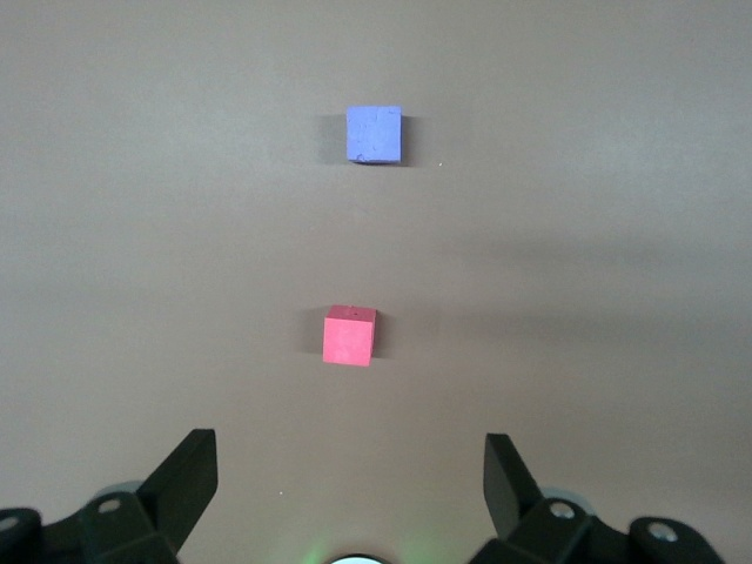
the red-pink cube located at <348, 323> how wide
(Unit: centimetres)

About 6.0 centimetres across.

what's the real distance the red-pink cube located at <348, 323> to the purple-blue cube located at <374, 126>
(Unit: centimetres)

About 23.5 centimetres apart.

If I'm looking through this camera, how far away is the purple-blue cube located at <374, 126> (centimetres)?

Roughly 51.1 centimetres from the viewpoint.

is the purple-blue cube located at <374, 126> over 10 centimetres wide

nope

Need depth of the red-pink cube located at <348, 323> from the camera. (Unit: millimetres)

Maybe 566 millimetres.

